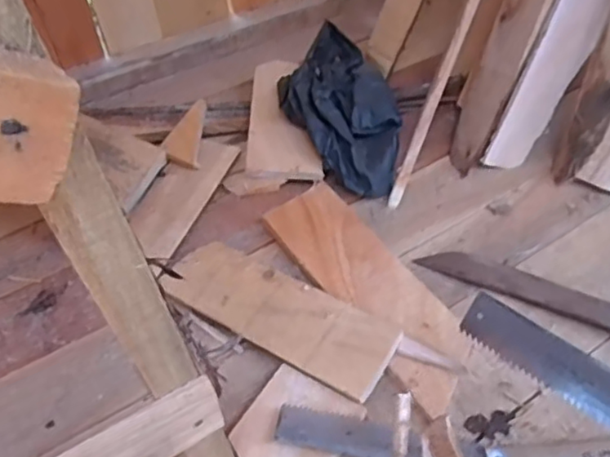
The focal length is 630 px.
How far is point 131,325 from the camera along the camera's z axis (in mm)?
341

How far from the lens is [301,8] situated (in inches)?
40.10

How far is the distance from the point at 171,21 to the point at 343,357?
0.60 m

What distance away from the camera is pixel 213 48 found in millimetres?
953

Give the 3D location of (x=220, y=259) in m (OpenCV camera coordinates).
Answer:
(-0.093, 0.035, 0.697)

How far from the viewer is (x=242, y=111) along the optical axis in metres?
0.85

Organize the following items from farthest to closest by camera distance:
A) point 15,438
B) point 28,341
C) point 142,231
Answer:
1. point 142,231
2. point 28,341
3. point 15,438

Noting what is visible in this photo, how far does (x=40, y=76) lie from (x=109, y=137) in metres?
0.59

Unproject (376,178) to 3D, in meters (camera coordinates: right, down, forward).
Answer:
(0.085, -0.060, 0.757)

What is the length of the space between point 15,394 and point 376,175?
0.45 metres

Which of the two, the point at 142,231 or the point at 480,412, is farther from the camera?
the point at 142,231

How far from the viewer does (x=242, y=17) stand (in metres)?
1.00

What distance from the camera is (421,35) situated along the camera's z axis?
3.421 feet

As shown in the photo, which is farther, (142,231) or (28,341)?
(142,231)

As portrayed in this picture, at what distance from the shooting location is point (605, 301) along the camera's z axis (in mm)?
686

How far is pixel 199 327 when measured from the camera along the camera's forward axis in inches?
25.66

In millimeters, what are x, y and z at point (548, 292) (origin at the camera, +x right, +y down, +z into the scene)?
(268, 71, 695)

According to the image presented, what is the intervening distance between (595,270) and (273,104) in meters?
0.44

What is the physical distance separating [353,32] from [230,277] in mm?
591

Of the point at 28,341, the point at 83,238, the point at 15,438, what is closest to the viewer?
the point at 83,238

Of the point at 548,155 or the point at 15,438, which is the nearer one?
the point at 15,438

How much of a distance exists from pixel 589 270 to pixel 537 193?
13.0cm

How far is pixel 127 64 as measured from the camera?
2.949ft
